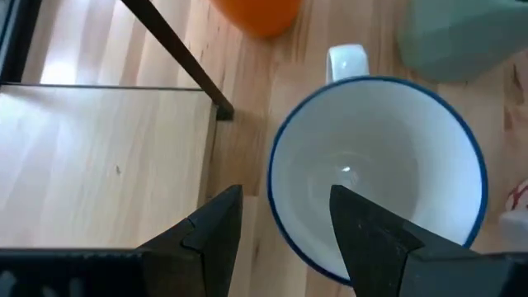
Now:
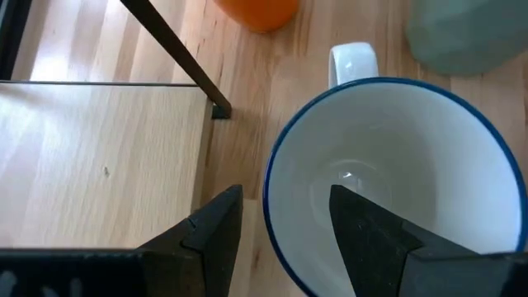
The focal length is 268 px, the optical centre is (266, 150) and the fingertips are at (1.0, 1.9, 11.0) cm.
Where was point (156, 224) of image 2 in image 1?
[166, 221]
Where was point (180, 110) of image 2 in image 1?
[186, 112]
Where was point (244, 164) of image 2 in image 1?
[246, 163]
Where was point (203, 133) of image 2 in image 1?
[208, 134]
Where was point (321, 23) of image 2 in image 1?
[318, 31]
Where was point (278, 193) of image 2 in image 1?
[280, 184]
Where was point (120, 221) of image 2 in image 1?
[132, 218]
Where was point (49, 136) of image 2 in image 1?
[63, 137]
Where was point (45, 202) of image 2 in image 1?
[61, 201]
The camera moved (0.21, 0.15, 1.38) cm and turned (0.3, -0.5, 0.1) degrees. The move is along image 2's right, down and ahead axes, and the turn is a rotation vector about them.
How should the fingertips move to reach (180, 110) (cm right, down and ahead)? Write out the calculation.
Same point in image 1: (186, 112)
Lens distortion: small, but the shift is too small to rely on once the turn is undone
Depth by eye: about 17.9 cm
Right of the camera = (x - centre x) * depth / focal length = (180 - 266) * 17.9 / 268 = -5.7 cm
Down from the camera = (y - centre y) * depth / focal length = (110 - 150) * 17.9 / 268 = -2.7 cm
Offset = (right, down, depth) - fingertips = (-5.7, -2.7, 17.9) - (1.0, 1.9, 11.0) = (-6.7, -4.6, 6.9) cm
Would closing now pinch that exact spot? no
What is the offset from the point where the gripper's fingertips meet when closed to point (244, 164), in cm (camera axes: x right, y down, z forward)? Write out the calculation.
Same point in image 1: (246, 163)
Lens distortion: small
Corrected for the turn = (246, 163) rotated by (-0.3, 0.5, -0.1) degrees = (248, 164)
Parallax in x = 248 - 244 = 4 px, too small to triangulate
Depth by eye: about 21.2 cm
Right of the camera = (x - centre x) * depth / focal length = (244 - 266) * 21.2 / 268 = -1.7 cm
Down from the camera = (y - centre y) * depth / focal length = (164 - 150) * 21.2 / 268 = 1.1 cm
Offset = (right, down, depth) - fingertips = (-1.7, 1.1, 21.2) - (1.0, 1.9, 11.0) = (-2.7, -0.8, 10.2) cm
Would closing now pinch that exact spot? no
